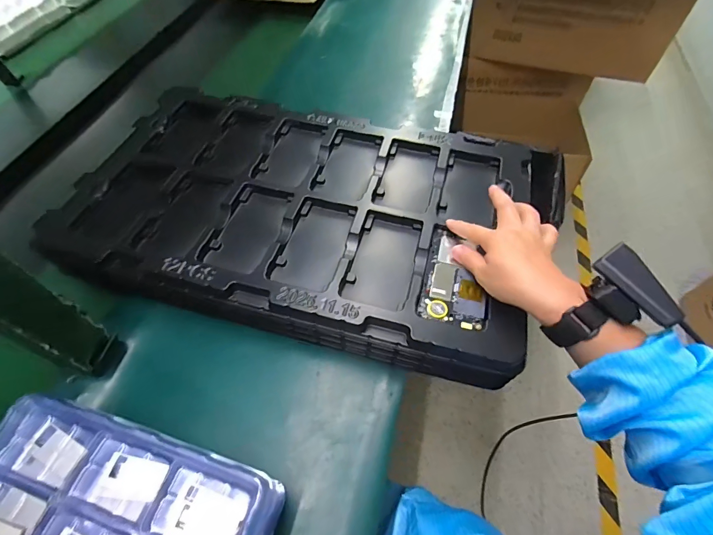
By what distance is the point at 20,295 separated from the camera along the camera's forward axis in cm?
30.0

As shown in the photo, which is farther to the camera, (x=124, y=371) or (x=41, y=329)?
(x=124, y=371)

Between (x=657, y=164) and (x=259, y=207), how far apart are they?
208.2 centimetres

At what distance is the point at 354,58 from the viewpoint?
752 millimetres

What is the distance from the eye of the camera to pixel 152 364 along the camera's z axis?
16.51 inches

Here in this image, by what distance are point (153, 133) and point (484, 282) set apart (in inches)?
19.50

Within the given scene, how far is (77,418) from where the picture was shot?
28.3cm

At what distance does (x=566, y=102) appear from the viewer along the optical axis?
1.212m

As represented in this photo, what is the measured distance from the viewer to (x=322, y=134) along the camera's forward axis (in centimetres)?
55.2

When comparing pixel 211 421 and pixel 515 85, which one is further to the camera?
pixel 515 85

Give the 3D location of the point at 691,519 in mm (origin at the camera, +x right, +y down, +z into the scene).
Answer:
(196, 148, 218)

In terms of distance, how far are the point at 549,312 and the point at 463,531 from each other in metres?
0.294

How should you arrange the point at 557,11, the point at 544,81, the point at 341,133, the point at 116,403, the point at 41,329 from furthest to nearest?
the point at 544,81 → the point at 557,11 → the point at 341,133 → the point at 116,403 → the point at 41,329

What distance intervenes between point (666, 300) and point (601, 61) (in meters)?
1.131

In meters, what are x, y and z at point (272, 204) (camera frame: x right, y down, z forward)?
(-0.112, -0.083, 0.493)

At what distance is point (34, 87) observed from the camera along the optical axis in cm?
81.2

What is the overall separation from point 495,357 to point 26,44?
3.802 ft

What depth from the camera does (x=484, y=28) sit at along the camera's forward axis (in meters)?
1.136

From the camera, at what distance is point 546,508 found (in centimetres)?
95.7

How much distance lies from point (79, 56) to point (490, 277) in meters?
1.049

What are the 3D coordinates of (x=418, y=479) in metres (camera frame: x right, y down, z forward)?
(0.167, 0.571, 0.999)

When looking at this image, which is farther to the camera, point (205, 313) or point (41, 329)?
point (205, 313)

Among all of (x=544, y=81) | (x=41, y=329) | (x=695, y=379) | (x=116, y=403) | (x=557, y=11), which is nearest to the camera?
(x=695, y=379)
